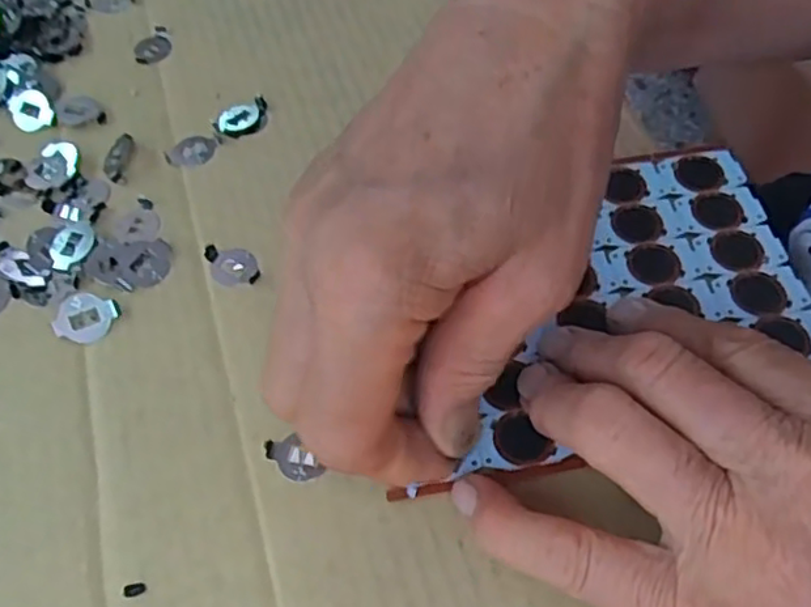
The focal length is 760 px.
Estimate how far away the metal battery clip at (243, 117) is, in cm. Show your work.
Edge pixels: (213, 126), (268, 105)
True size ≈ 2.4 cm
Size in pixels = √((268 - 213)² + (126 - 105)²) = 59 px
Distance from the camera = focal length · true size / size in pixels = 760 · 2.4 / 59 = 30.9 cm
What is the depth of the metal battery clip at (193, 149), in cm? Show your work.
Edge pixels: (164, 152), (221, 143)
True size ≈ 2.3 cm
Size in pixels = √((221 - 164)² + (152 - 143)²) = 58 px
Distance from the camera = focal length · true size / size in pixels = 760 · 2.3 / 58 = 30.1 cm
